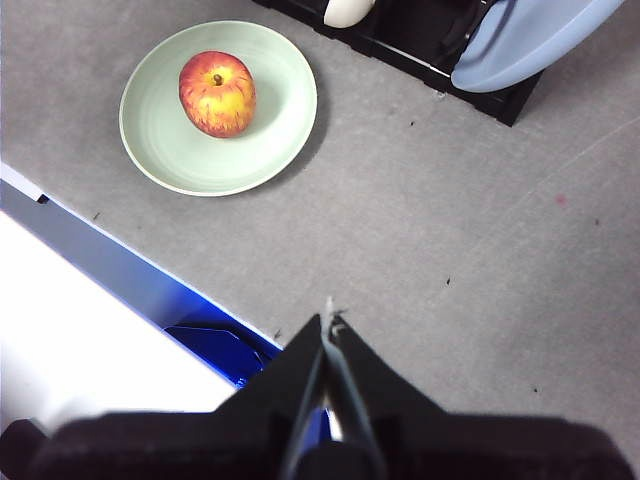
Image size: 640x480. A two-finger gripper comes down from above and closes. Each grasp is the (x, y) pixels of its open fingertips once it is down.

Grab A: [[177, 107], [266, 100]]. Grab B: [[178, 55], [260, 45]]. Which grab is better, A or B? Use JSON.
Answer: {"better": "A", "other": "misses"}

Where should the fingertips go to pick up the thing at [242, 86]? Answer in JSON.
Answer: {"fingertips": [[177, 118], [263, 81]]}

